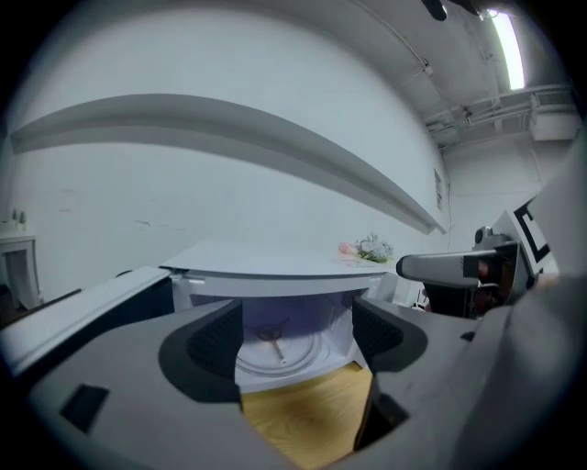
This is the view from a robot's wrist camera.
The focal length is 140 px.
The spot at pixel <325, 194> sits 74.0 cm from the camera.
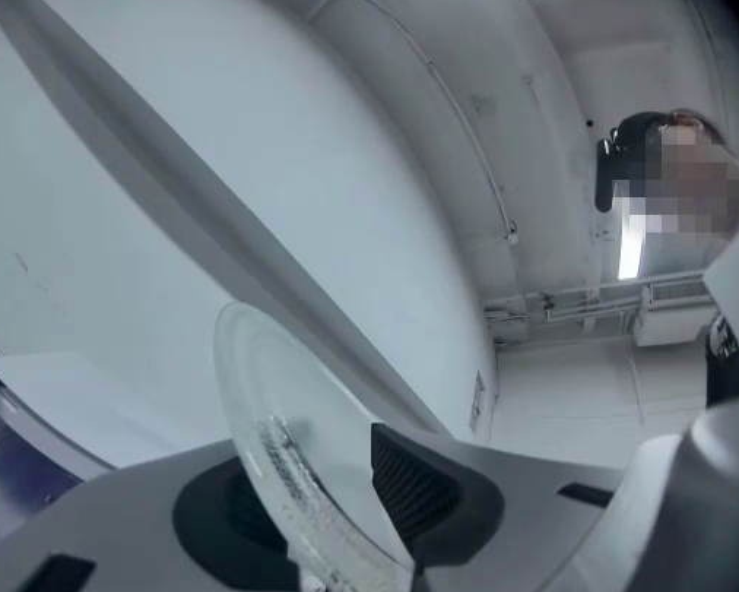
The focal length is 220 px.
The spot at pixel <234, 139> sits 51.5 cm from the camera.
